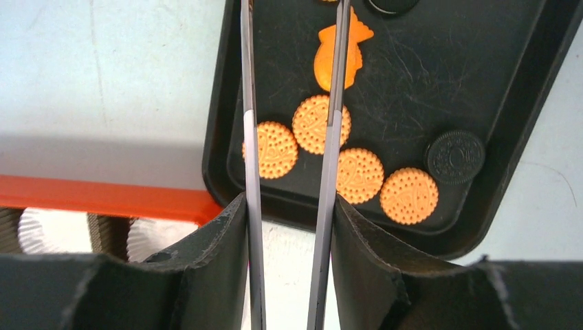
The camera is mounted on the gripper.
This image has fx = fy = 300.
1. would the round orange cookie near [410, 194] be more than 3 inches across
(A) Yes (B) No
(B) No
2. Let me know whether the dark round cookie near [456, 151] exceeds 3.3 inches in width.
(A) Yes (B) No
(B) No
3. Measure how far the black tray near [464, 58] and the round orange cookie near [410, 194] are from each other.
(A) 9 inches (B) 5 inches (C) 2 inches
(B) 5 inches
